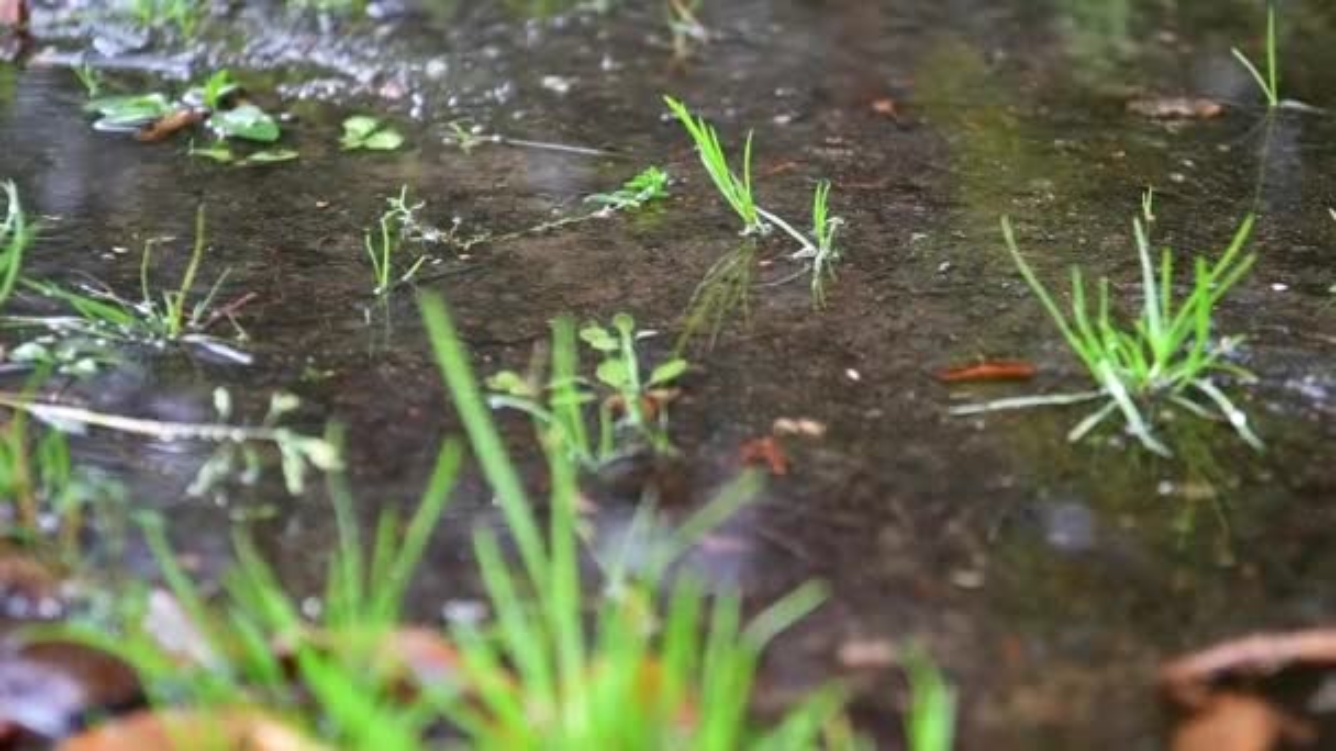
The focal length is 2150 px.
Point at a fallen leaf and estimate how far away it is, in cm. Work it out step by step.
Pixel: (987, 372)
Opposite edges: (937, 376), (1036, 370)
Span in pixels = √((1036 - 937)² + (376 - 370)²) = 99 px
True span ≈ 2.9 cm
Distance = focal length × true span / span in pixels = 2150 × 2.9 / 99 = 63.0 cm
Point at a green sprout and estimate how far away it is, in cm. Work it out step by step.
Pixel: (1148, 341)
Opposite edges: (954, 411), (1255, 260)
Span in pixels = √((1255 - 954)² + (411 - 260)²) = 337 px
True span ≈ 9.7 cm
Distance = focal length × true span / span in pixels = 2150 × 9.7 / 337 = 61.9 cm
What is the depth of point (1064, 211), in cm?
75.4
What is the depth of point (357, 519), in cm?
57.0
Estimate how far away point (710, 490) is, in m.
0.584
